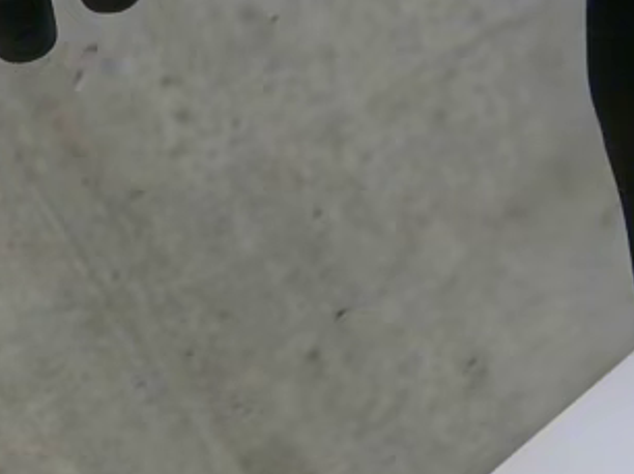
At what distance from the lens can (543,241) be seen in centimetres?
70.8

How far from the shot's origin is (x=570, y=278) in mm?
709

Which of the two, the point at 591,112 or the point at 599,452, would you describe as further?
the point at 591,112

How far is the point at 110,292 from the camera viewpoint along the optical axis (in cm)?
54.8

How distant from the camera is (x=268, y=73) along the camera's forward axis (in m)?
0.639

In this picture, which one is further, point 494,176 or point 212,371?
point 494,176

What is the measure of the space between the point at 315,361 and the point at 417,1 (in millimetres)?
327

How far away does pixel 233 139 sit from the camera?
613 millimetres

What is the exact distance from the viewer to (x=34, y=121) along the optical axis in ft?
1.825

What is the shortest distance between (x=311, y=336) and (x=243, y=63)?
21.6cm

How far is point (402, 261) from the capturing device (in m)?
0.646

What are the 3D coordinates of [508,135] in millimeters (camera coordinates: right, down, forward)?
(164, -86, 719)

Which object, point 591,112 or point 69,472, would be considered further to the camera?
point 591,112

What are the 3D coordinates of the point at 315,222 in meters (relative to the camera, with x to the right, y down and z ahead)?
(-0.001, -0.010, 0.624)

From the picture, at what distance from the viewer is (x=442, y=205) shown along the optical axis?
67.4cm

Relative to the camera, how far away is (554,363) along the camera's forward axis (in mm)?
681

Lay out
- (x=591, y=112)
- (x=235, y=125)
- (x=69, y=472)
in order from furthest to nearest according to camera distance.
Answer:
(x=591, y=112) → (x=235, y=125) → (x=69, y=472)

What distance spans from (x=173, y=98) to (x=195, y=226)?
0.098m

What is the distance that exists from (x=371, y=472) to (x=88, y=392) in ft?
0.707

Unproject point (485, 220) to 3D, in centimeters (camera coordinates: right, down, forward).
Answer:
(13.9, -1.3, 68.9)

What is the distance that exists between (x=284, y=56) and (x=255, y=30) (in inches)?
1.20

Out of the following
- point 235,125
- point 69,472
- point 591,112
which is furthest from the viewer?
point 591,112

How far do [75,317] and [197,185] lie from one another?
0.132 meters
